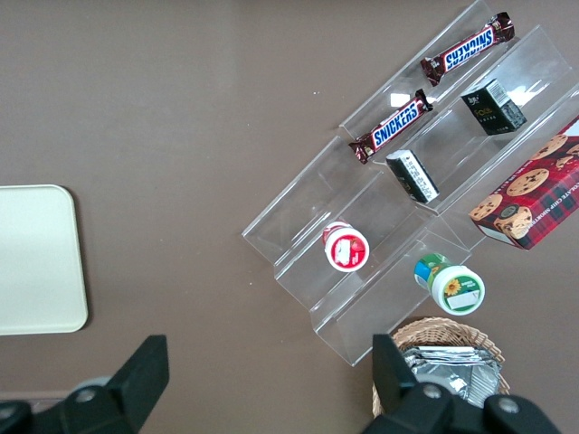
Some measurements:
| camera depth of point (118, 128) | 58 centimetres. |
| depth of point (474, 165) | 58 centimetres. |
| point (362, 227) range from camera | 61 centimetres. |
